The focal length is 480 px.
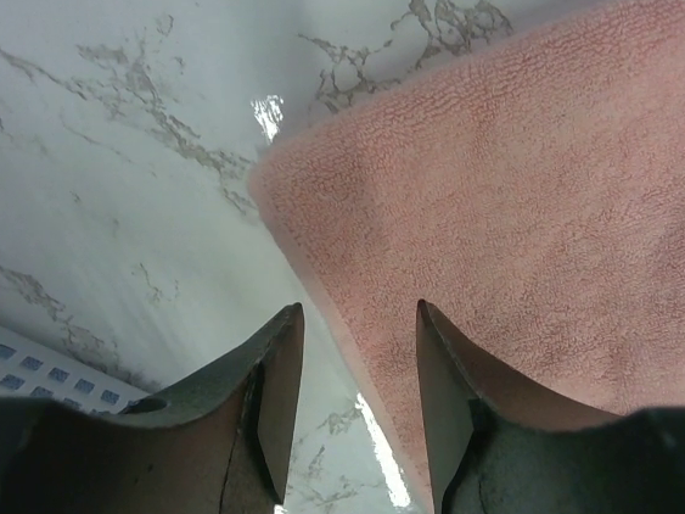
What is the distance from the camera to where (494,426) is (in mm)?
60

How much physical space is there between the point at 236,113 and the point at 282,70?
0.022 metres

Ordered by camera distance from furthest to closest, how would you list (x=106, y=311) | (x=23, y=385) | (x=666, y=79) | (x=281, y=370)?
(x=106, y=311) → (x=23, y=385) → (x=666, y=79) → (x=281, y=370)

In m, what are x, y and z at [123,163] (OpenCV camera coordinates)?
(-0.078, -0.033, 0.173)

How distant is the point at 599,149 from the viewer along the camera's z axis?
0.516 ft

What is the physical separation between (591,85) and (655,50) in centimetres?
2.1

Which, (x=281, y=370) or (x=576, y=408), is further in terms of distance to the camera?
(x=281, y=370)

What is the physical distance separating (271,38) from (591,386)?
0.179 meters

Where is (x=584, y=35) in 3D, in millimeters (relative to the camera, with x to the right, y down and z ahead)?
(72, -66, 137)

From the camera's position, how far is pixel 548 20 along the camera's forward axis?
14.9cm

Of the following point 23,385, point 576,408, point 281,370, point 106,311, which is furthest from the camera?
point 106,311

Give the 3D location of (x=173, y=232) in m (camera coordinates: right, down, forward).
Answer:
(-0.065, -0.010, 0.185)

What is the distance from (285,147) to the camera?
15.3cm

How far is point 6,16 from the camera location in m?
0.152

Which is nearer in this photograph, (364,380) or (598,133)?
(598,133)

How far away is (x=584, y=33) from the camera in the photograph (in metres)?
0.137

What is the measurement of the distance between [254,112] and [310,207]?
0.039 m

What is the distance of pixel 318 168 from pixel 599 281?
116 mm

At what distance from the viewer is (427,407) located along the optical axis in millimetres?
121

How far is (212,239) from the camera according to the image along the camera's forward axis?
18.7cm

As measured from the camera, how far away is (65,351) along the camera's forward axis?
0.696 ft

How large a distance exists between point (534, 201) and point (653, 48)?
58mm

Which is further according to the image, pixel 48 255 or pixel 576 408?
pixel 48 255
